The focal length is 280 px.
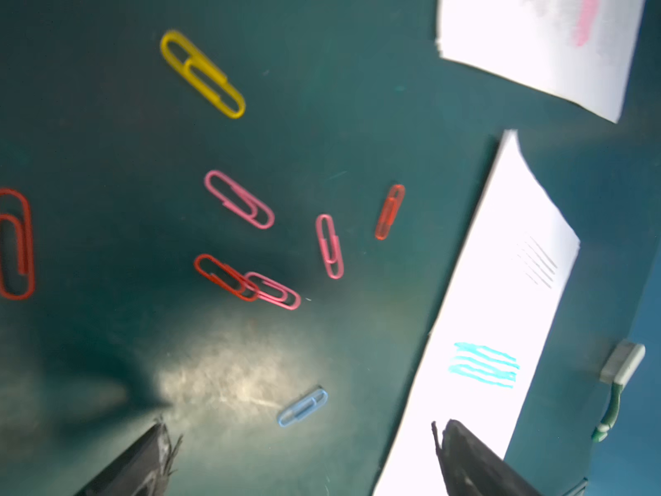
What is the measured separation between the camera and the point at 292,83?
11.3 cm

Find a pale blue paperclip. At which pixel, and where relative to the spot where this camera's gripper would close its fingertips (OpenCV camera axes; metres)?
(303, 407), offset (-0.006, 0.020, 0.046)

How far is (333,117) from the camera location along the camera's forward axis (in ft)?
0.412

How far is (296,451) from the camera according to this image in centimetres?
13.9

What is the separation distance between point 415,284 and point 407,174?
0.202 ft

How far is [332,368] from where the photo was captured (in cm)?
14.5

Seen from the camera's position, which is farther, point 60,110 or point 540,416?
point 540,416

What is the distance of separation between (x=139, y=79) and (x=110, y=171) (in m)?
0.028

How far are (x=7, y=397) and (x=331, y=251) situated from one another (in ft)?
0.401

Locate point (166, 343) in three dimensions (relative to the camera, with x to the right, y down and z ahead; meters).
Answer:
(-0.061, 0.033, 0.096)

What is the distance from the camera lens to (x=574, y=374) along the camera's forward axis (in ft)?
1.328

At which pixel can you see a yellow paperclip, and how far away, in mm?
(202, 73), 94 mm

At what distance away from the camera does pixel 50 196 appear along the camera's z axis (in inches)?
2.90

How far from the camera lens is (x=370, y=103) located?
13.6 centimetres

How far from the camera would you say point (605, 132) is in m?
0.310

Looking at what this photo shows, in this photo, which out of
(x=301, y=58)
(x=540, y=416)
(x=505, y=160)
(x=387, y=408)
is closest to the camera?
(x=301, y=58)

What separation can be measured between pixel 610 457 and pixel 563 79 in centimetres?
71.7

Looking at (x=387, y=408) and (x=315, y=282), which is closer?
(x=315, y=282)

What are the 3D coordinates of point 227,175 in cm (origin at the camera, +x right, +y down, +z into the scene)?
(-3.9, -2.5, 10.2)
